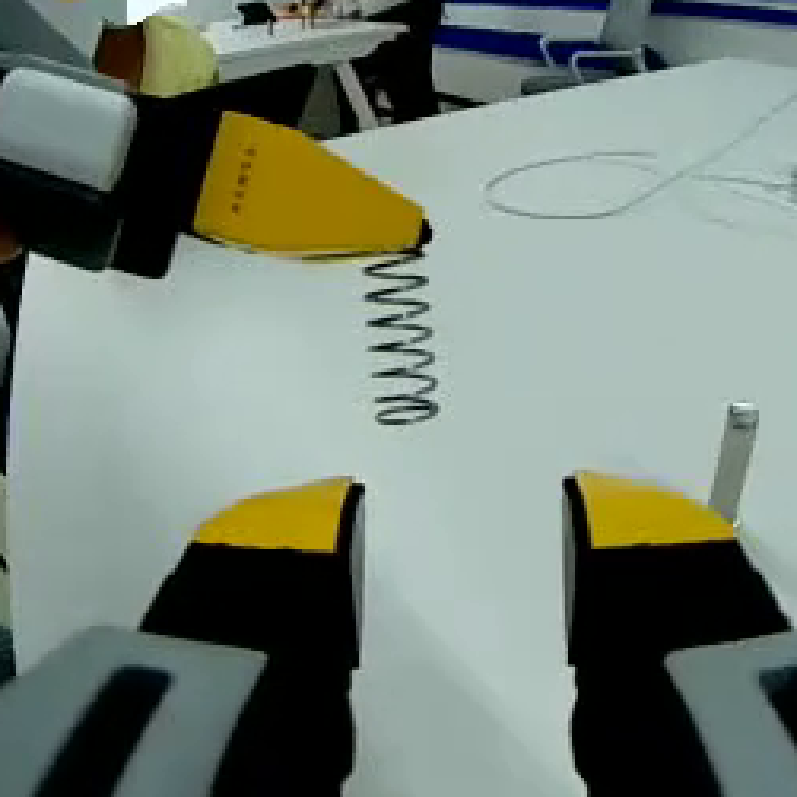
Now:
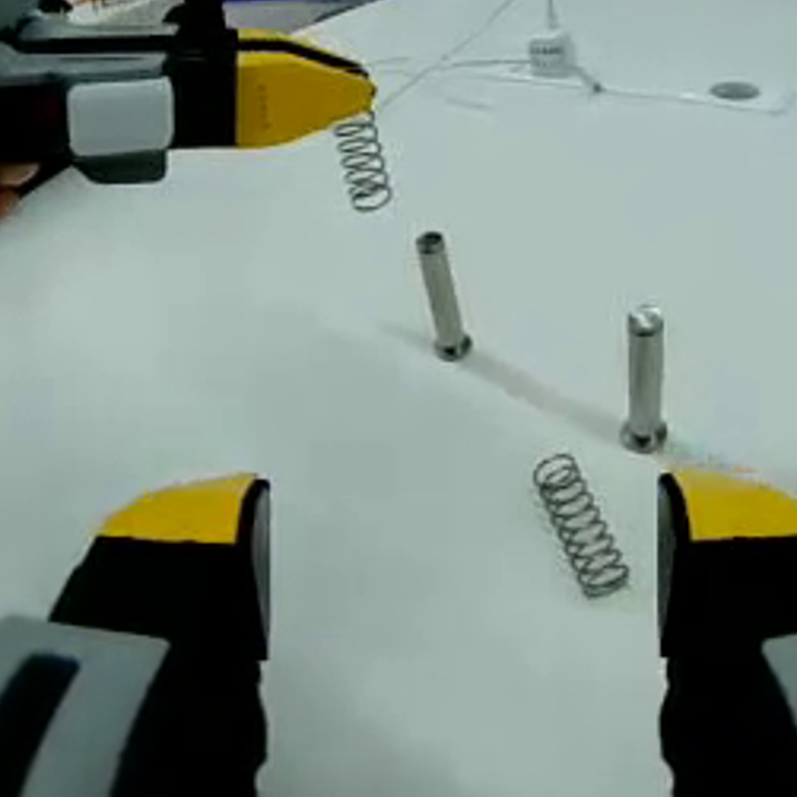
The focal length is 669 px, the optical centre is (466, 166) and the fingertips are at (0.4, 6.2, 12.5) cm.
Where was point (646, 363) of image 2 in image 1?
out of view
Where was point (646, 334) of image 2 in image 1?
out of view
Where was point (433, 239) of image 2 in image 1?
[746, 413]
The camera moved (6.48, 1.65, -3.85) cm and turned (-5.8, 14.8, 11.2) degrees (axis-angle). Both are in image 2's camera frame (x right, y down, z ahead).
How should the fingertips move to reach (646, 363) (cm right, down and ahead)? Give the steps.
Match in image 1: out of view, so can't triangulate
Depth ≈ 20.2 cm
Right of the camera ≈ 5.7 cm
Down from the camera ≈ 6.3 cm
From the fingertips = (right, down, depth) - fingertips = (5.7, 6.3, 20.2) - (0.4, 6.2, 12.5) = (5.3, 0.1, 7.7) cm
Would closing now pinch that exact spot? no
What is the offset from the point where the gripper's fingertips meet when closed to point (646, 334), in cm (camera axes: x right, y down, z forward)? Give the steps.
Match in image 1: out of view, so can't triangulate
Depth ≈ 19.7 cm
Right of the camera ≈ 5.6 cm
Down from the camera ≈ 5.2 cm
From the fingertips = (right, down, depth) - fingertips = (5.6, 5.2, 19.7) - (0.4, 6.2, 12.5) = (5.2, -1.0, 7.2) cm
Would closing now pinch that exact spot? no
